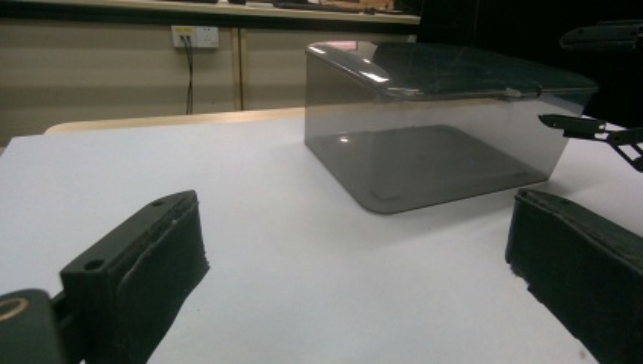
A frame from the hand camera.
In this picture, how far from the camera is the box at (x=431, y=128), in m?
The camera is separated from the box at (x=431, y=128) by 0.232 m.
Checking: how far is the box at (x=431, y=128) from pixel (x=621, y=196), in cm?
Taking depth into account, the box at (x=431, y=128) and pixel (x=621, y=196) are 24.1 cm apart.
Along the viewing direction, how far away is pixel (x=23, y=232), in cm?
The distance from the camera to pixel (x=23, y=232) is 21.5 cm.
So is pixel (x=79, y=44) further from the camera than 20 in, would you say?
yes
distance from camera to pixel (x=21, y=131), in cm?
Looking through the camera, pixel (x=21, y=131) is about 118.6 cm away.
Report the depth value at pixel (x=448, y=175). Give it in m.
Pixel (x=448, y=175) sits 0.265 m from the camera.
